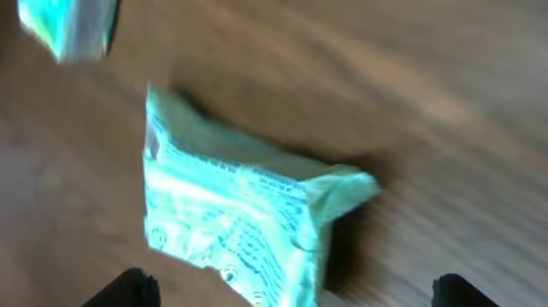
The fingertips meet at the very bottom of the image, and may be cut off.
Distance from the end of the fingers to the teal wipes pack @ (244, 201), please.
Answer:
It measures 8.5 centimetres.
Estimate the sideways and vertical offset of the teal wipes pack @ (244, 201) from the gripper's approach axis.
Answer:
It's 2.2 centimetres to the left and 3.0 centimetres down in the gripper's frame.
